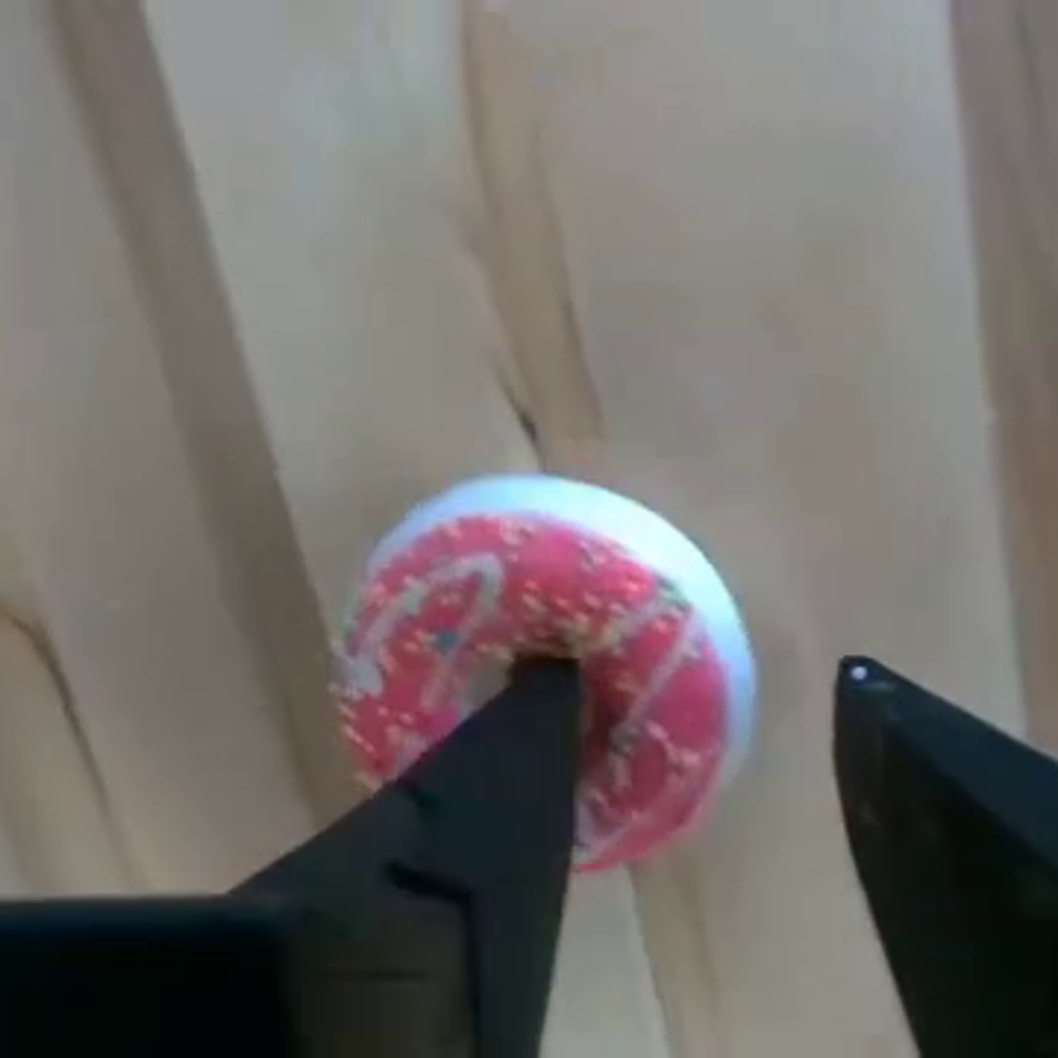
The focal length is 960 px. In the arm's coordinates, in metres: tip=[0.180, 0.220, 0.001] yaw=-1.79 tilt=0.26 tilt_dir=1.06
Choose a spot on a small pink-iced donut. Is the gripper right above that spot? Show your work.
Small pink-iced donut: pixel (527, 568)
Spot straight below the gripper: (716, 694)
Error right in the image ≈ -0.020 m
Error up in the image ≈ 0.015 m
Image right, in the arm's axes = (cos(yaw), sin(yaw)) = (cos(-1.79), sin(-1.79)) = (-0.217, -0.976)
Image up, in the arm's axes = (-sin(yaw), cos(yaw)) = (0.976, -0.217)
Move = error right * image right + error up * image up = -0.020 * (-0.217, -0.976) + 0.015 * (0.976, -0.217) = (0.019, 0.016) m
New position = tip + move = (0.180, 0.220) + (0.019, 0.016) = (0.199, 0.236) m
Length of the move = sqrt(0.019^2 + 0.016^2) = 0.025 m
Lined up (within 0.02 m)? 0.025 >= 0.02, so no
